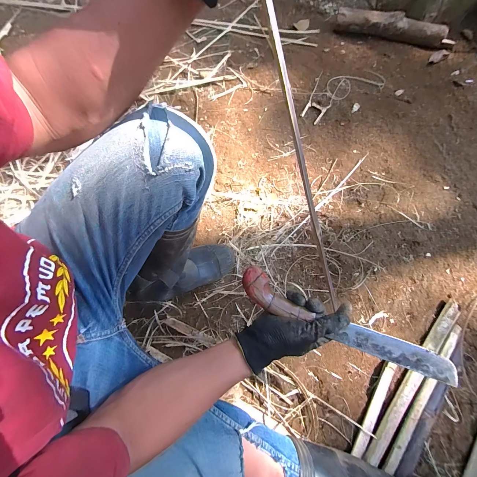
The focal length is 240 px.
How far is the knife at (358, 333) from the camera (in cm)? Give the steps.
Edges: (242, 279), (457, 383)
Physical span parallel to the image plane ≈ 37.3 cm
Span in the image = sqrt((457 - 242)^2 + (383 - 279)^2) = 239 px
Depth = focal length * physical span / span in the image = 240 * 37.3 / 239 = 37.5 cm
